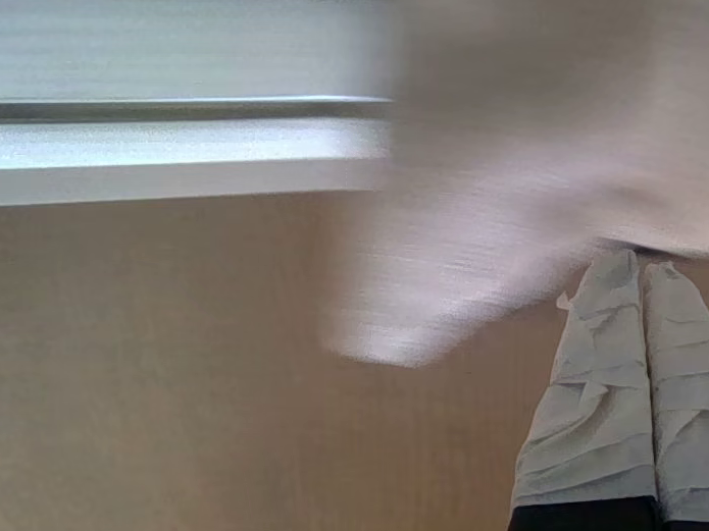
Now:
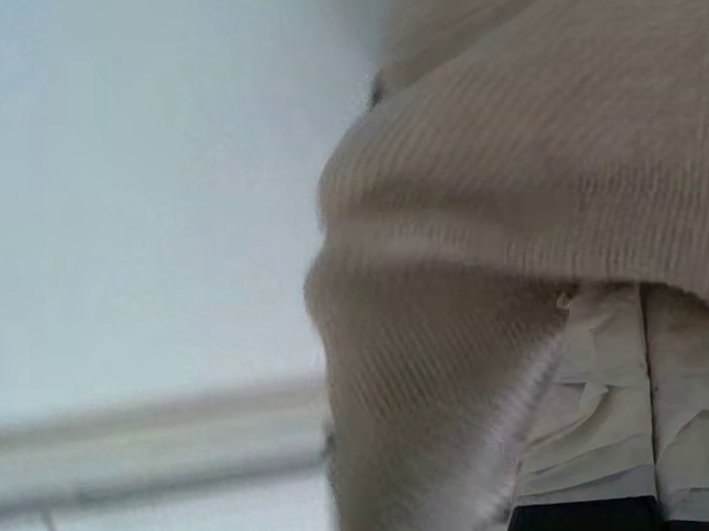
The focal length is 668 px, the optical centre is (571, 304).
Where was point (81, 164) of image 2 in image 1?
out of view
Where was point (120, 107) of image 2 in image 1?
out of view
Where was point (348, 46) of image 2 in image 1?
out of view
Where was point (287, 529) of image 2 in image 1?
[210, 80]
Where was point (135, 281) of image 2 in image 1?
out of view
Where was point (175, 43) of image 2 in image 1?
out of view
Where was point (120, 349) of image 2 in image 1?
out of view
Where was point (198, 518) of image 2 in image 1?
[106, 47]
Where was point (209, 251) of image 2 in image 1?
out of view
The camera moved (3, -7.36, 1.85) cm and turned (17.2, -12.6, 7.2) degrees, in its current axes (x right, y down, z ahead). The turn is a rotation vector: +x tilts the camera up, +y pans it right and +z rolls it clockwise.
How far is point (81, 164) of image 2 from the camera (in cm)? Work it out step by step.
Same point in image 1: out of view, so can't triangulate
Depth ≈ 21.5 cm
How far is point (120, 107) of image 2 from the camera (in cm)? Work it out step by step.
Same point in image 1: out of view, so can't triangulate
Depth ≈ 21.5 cm
